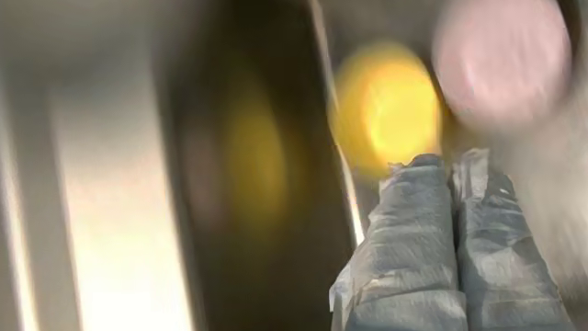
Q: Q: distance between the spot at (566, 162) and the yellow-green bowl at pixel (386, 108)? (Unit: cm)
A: 18.2 cm
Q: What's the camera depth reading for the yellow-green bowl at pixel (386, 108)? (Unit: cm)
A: 58.8 cm
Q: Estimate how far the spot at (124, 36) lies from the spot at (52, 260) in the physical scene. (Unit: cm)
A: 22.4 cm
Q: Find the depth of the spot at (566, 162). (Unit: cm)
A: 49.0 cm
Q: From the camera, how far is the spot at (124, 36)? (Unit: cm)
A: 55.9 cm
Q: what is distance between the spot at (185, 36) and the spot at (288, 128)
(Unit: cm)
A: 13.1 cm
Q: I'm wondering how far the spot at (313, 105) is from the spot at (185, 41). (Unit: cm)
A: 15.2 cm
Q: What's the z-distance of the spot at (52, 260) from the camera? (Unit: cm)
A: 60.1 cm
